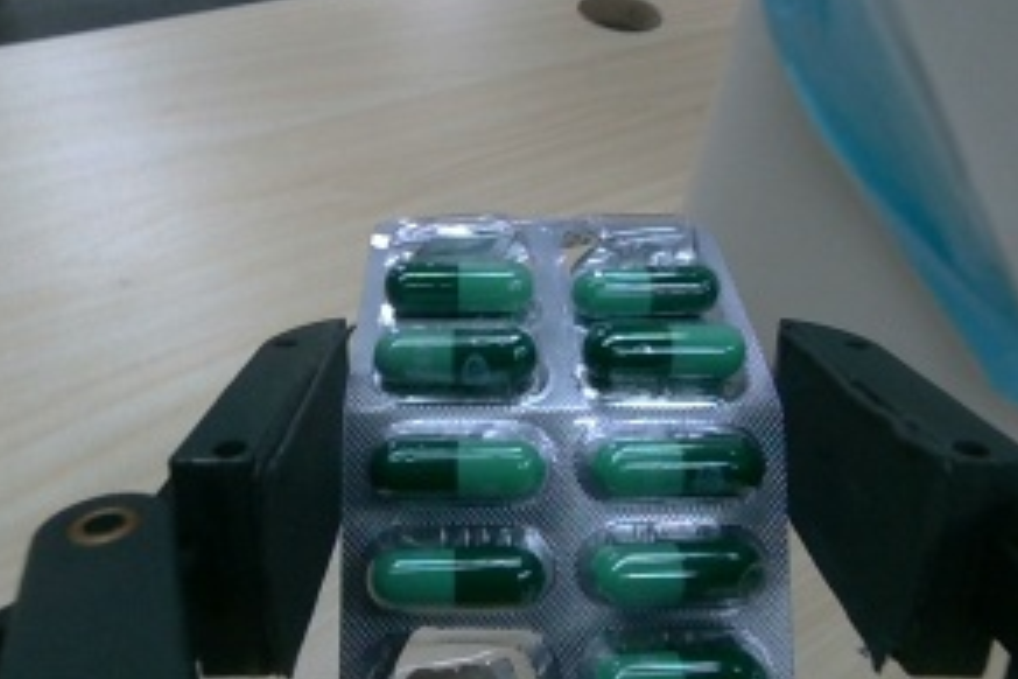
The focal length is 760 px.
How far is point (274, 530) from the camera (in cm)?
7.0
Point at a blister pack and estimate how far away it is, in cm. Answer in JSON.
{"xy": [564, 488], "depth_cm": 8.9}
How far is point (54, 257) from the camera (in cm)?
26.4
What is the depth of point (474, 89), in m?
0.36
